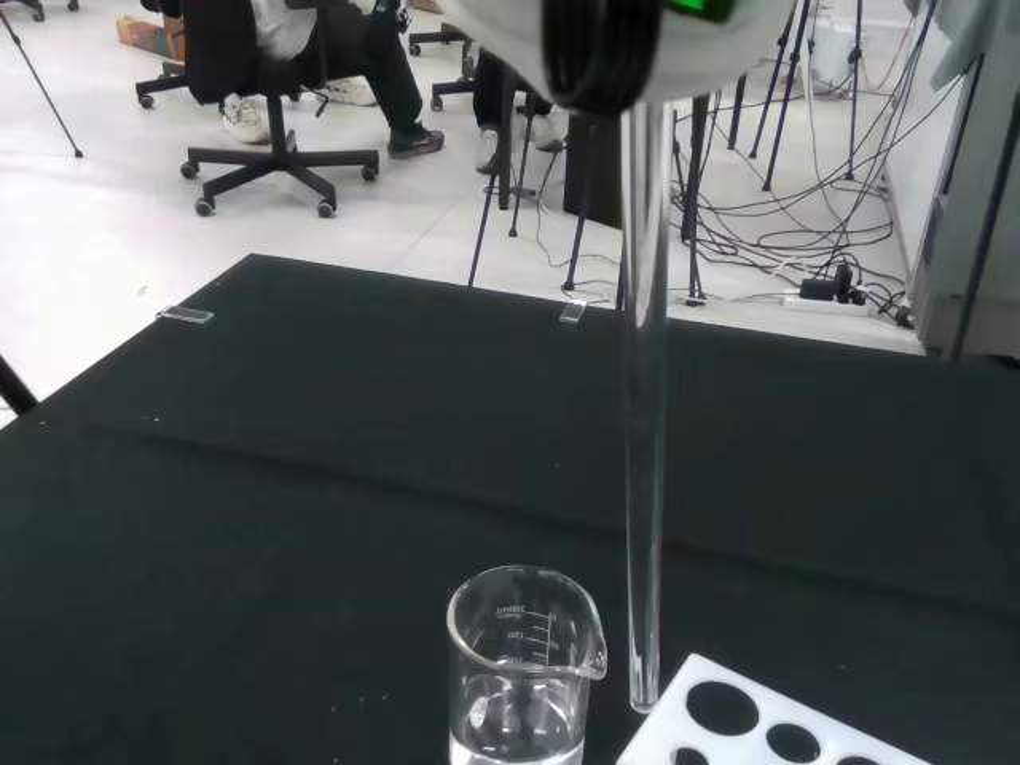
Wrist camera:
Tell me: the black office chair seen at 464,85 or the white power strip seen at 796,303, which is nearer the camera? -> The white power strip
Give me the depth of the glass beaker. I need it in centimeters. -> 47.3 cm
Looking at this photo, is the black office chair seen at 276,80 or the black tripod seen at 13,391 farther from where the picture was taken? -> The black office chair
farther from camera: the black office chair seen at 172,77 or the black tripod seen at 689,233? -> The black office chair
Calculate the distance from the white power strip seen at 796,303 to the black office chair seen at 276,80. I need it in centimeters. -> 162.0 cm
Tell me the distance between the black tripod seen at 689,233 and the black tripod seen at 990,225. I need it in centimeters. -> 96.9 cm
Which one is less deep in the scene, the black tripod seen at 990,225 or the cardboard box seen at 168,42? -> The black tripod
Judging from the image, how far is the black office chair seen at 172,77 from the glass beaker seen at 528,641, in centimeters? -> 422.3 cm
